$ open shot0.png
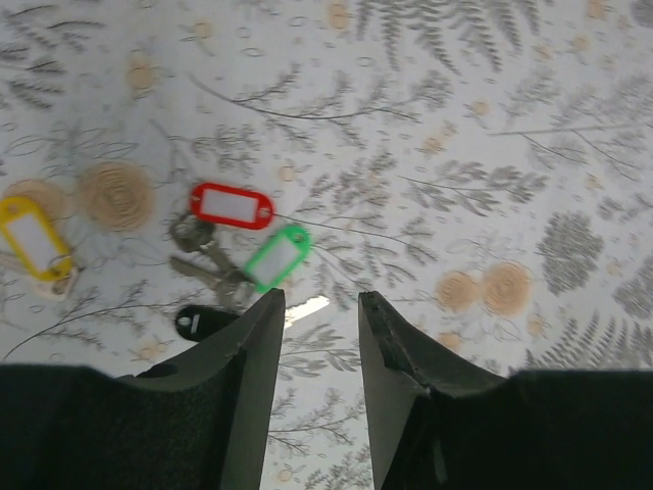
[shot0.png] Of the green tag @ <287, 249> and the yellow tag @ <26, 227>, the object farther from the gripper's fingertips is the yellow tag.
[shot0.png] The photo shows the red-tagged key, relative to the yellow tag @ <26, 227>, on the right.
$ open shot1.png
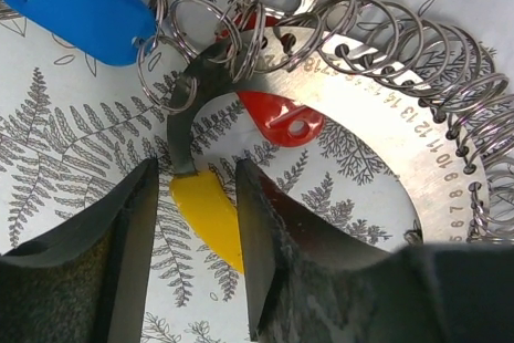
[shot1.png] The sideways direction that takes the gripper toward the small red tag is right.
